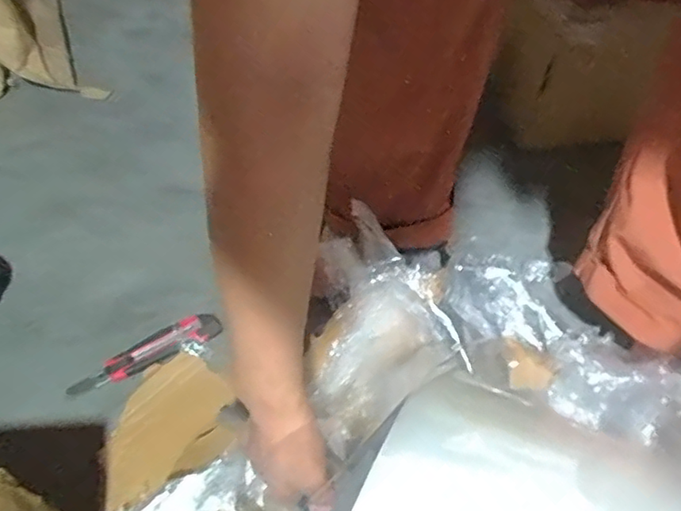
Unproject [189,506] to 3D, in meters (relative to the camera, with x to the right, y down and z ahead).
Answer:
(-0.141, 0.234, 0.546)

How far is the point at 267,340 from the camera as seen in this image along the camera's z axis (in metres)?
0.367

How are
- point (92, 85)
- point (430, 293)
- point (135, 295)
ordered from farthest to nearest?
point (92, 85)
point (135, 295)
point (430, 293)

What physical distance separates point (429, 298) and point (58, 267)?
540 mm

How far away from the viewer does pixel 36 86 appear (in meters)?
1.088

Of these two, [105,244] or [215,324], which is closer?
[215,324]

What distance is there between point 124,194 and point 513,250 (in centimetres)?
61.9

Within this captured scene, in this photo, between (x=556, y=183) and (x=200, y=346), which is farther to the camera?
(x=556, y=183)

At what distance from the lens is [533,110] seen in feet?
2.814

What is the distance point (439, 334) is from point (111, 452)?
39.3cm

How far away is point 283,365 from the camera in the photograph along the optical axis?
388 millimetres

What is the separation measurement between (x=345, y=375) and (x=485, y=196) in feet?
1.240

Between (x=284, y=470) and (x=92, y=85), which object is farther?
(x=92, y=85)

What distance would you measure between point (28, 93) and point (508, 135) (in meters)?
0.861

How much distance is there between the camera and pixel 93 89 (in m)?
1.083

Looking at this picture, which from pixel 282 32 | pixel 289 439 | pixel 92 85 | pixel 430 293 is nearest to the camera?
pixel 282 32

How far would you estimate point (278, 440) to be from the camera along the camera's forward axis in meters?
0.432

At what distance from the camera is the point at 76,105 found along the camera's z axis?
1.049m

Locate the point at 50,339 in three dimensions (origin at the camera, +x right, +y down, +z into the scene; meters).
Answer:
(-0.375, 0.108, 0.765)

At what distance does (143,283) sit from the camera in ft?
2.687

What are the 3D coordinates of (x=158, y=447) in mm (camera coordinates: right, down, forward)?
(-207, 220, 672)

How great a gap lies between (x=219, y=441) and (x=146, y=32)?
0.938 m

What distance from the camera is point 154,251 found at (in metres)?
0.840
